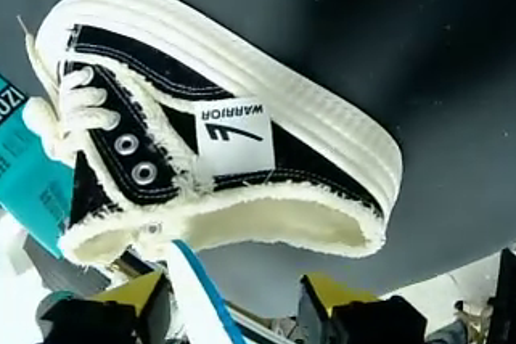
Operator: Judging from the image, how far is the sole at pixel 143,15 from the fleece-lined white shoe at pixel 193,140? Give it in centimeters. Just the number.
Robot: 7.6
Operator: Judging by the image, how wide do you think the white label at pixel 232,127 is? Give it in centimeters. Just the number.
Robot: 3.2
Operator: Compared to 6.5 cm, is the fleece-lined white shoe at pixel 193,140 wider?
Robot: yes
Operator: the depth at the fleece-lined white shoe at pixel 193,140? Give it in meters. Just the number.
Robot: 0.148
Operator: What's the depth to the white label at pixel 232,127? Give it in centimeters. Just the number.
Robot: 14.6
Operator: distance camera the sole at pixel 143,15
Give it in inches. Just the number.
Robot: 6.6
